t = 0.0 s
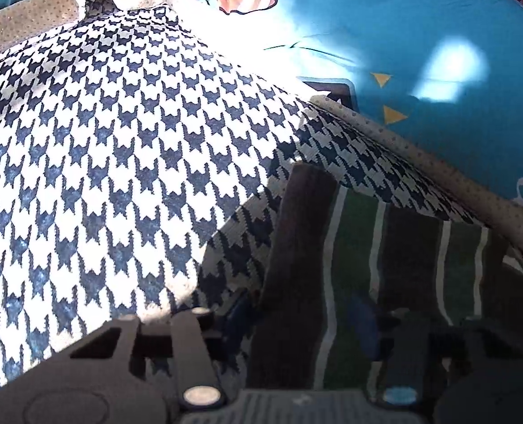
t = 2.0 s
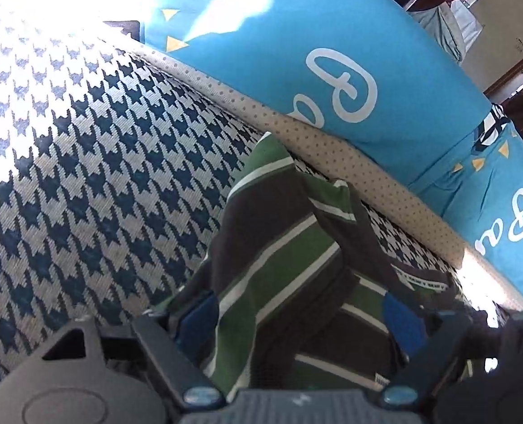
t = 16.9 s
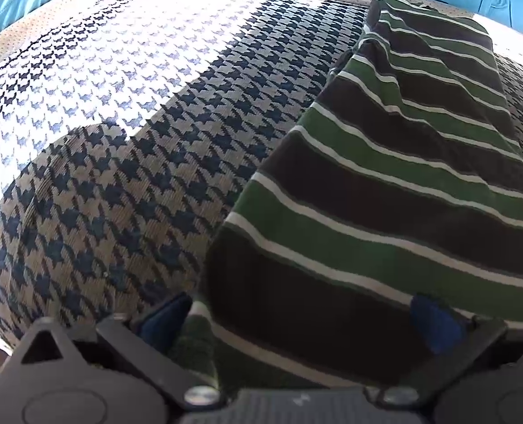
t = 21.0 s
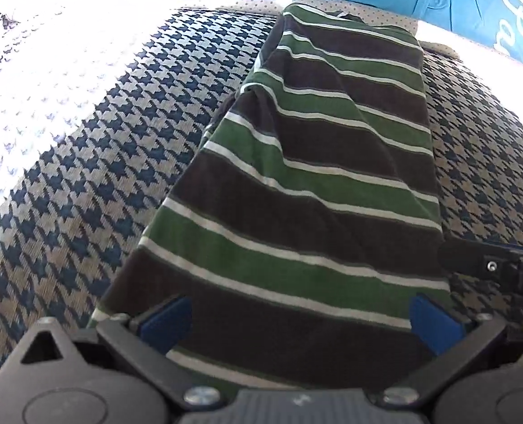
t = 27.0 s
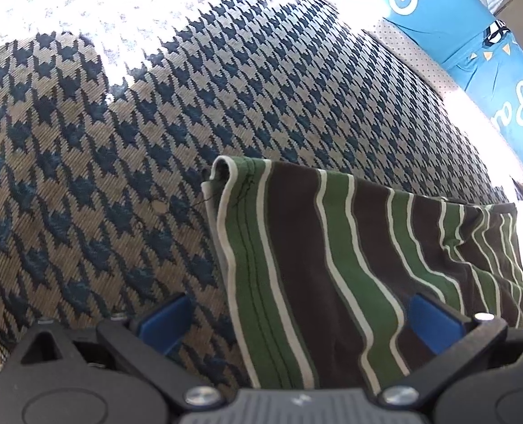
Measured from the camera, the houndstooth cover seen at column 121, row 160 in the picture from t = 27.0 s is 16.9 centimetres away.
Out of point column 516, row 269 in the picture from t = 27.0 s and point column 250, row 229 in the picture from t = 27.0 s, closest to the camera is point column 250, row 229 in the picture from t = 27.0 s.
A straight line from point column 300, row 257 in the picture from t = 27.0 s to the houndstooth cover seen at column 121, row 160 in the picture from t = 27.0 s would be 11.4 centimetres long.
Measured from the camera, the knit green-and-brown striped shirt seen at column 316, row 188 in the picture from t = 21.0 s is 22.7 centimetres away.
